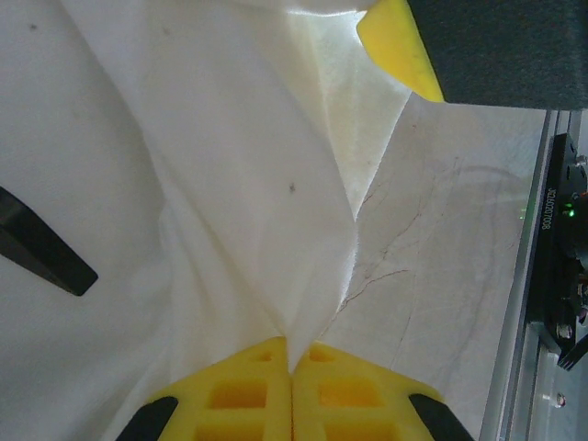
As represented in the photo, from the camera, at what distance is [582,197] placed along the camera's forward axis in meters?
0.293

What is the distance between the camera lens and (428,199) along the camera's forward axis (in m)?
0.183

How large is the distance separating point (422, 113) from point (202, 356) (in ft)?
0.524

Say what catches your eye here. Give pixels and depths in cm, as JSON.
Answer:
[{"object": "t-shirt", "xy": [249, 184], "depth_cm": 11.2}]

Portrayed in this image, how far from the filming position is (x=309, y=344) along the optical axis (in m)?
0.084

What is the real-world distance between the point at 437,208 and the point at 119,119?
0.514 ft

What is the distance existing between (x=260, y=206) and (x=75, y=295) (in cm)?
5.6

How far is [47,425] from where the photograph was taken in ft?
0.246

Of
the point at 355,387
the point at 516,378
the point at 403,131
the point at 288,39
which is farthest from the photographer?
the point at 516,378

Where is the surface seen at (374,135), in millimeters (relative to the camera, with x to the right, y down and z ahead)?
(37, -37, 155)

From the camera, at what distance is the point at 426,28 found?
0.291 ft

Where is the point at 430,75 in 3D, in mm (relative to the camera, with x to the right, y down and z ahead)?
(39, -40, 99)

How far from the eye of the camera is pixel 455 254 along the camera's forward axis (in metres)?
0.195

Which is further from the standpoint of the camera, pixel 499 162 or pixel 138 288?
pixel 499 162

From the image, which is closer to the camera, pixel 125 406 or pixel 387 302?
pixel 125 406

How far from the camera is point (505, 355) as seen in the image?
22.6 centimetres

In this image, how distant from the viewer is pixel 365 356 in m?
0.141

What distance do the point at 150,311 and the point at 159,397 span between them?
0.098ft
